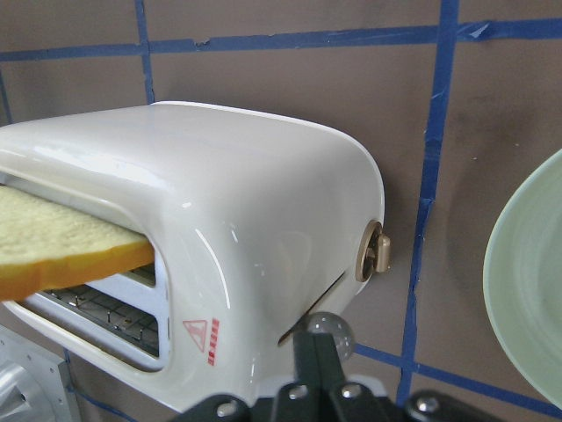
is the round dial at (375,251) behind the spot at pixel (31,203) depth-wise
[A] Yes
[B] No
[A]
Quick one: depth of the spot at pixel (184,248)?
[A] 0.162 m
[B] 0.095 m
[A]
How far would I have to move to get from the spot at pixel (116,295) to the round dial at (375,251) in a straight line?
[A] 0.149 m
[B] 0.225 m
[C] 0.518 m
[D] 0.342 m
[A]
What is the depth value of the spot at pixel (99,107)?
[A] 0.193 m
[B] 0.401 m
[B]
